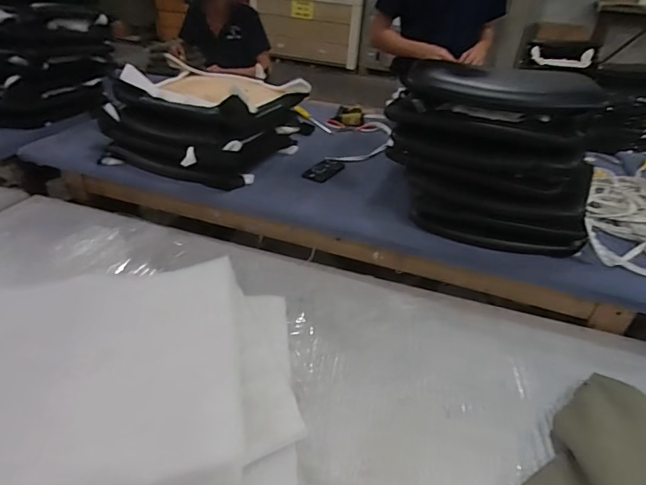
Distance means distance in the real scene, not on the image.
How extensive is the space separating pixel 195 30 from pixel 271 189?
151.4 cm

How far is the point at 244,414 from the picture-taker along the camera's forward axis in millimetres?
758

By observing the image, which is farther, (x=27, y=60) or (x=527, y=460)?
(x=27, y=60)

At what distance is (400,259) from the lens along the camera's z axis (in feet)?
3.863

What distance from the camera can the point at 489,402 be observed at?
34.14 inches

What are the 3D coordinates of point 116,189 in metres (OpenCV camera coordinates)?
(-0.699, -0.180, 1.455)

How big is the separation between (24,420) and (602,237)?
133.6 centimetres

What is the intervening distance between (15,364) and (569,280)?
1.205 meters

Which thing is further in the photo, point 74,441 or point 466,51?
point 466,51

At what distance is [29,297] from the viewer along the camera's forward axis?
0.875 m

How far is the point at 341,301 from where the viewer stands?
1101mm

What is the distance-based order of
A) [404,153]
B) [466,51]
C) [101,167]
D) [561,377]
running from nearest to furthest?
[561,377] < [404,153] < [101,167] < [466,51]

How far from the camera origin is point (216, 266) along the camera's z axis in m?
0.995

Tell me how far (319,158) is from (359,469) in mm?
1013

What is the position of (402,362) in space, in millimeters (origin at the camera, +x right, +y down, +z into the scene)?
(176, 267, 951)

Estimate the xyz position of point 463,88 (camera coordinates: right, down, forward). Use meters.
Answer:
(0.331, -0.361, 1.007)

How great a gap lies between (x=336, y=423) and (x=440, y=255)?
54.0cm

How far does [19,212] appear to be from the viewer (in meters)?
1.317

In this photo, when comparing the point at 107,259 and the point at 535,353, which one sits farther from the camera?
the point at 107,259

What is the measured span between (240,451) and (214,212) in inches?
32.58

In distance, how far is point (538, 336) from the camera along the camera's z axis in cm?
103.2

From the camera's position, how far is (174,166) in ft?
4.230

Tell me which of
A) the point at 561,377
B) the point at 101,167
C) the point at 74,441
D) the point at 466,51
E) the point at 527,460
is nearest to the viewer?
the point at 74,441
